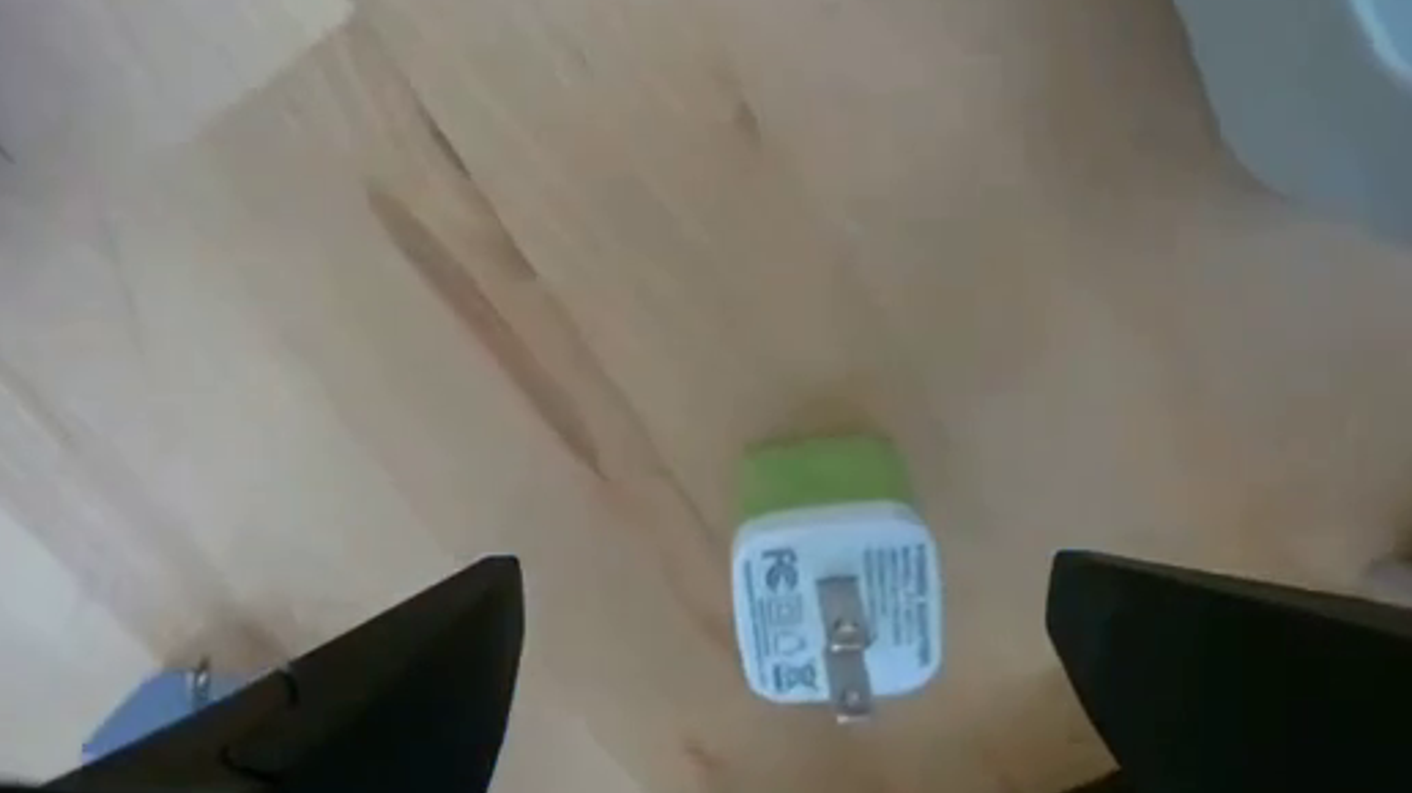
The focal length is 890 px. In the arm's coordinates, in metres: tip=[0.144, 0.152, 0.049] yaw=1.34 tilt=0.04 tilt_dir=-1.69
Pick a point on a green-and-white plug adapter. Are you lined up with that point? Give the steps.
Green-and-white plug adapter: at (835, 572)
Going straight down, the gripper lands at: (789, 481)
Error right in the picture ≈ 0.008 m
Error up in the picture ≈ -0.011 m
Picture right, in the arm's axes = (cos(yaw), sin(yaw)) = (cos(1.34), sin(1.34)) = (0.229, 0.973)
Picture up, in the arm's axes = (-sin(yaw), cos(yaw)) = (-0.973, 0.229)
Move = error right × picture right + error up × picture up = 0.008 × (0.229, 0.973) + (-0.011) × (-0.973, 0.229) = (0.013, 0.005) m
Target = tip + move = (0.144, 0.152) + (0.013, 0.005) = (0.157, 0.157) m
Distance to move = √(0.013² + 0.005²) = 0.014 m
Lined up (within 0.02 m)? 0.014 < 0.02, so yes
